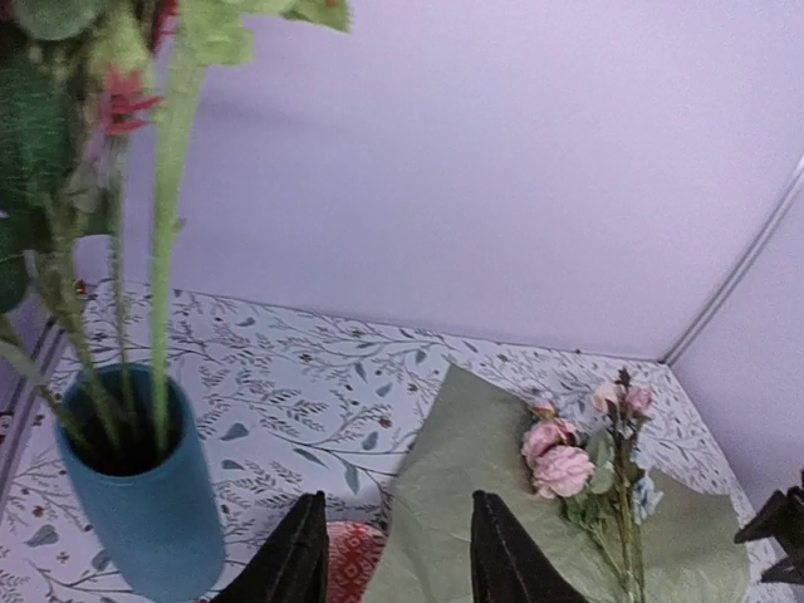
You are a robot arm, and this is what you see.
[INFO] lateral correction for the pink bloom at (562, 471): right
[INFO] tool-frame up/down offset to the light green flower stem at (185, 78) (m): up by 0.103
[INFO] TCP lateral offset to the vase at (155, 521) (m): left by 0.121
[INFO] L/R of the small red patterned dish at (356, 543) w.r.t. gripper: left
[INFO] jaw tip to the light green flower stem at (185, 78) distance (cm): 15.6
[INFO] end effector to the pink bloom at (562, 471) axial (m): 0.249
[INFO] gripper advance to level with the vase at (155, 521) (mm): 41
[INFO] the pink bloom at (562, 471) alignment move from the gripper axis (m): right by 0.187, down by 0.284
